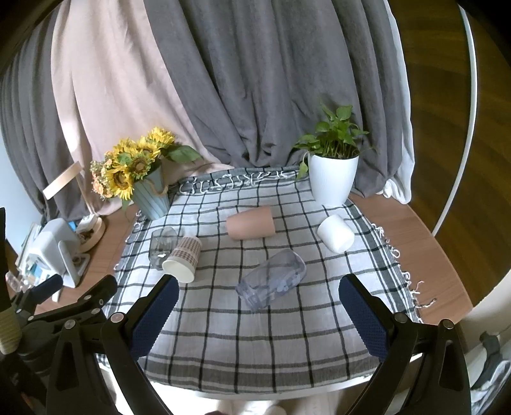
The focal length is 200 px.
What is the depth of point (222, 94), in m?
0.467
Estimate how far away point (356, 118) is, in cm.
44.2
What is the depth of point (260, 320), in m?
0.315
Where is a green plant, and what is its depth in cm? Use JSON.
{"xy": [334, 179], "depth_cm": 45.7}
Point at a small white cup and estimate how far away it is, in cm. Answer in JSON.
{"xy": [335, 233], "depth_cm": 38.0}
